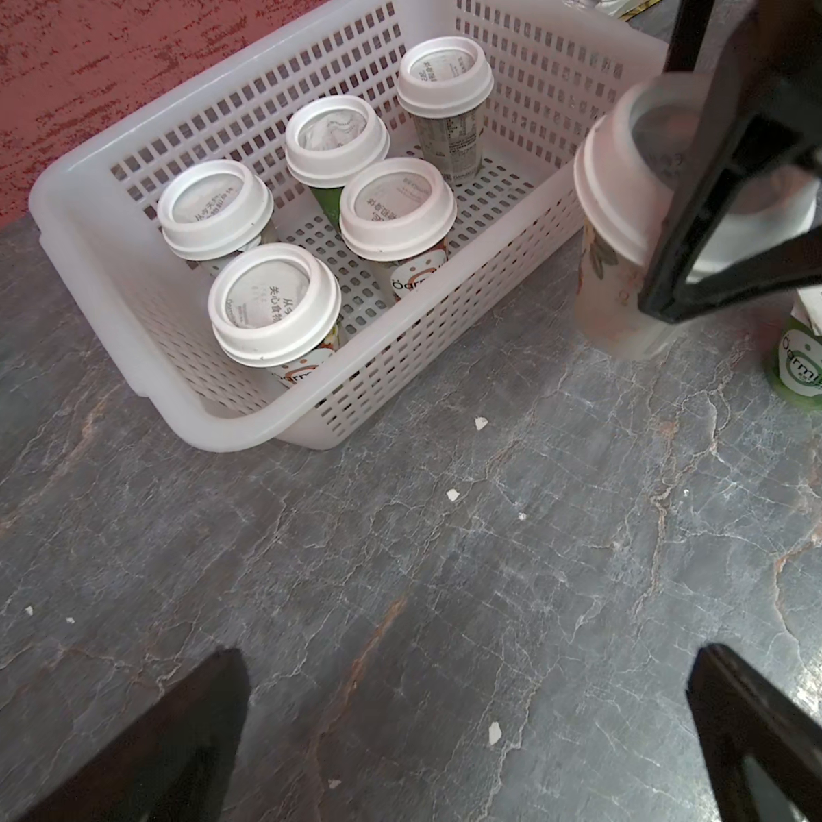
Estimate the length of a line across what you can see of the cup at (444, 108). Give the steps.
True size ≈ 6.0 cm
Edge pixels: (400, 101), (481, 115)
Size in pixels = sqrt((481 - 400)^2 + (115 - 101)^2) = 82 px
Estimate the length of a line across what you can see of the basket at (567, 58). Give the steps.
True size ≈ 35.2 cm
Edge pixels: (110, 355), (638, 32)
Size in pixels = sqrt((638 - 110)^2 + (355 - 32)^2) = 619 px
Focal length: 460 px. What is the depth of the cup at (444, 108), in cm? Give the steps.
Distance = focal length * true size / size in pixels = 460 * 6.0 / 82 = 33.7 cm
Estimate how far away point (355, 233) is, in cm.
26.9
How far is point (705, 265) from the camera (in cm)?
13.5
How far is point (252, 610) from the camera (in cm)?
26.2
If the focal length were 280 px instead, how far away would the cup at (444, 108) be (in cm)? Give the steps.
Distance = focal length * true size / size in pixels = 280 * 6.0 / 82 = 20.5 cm
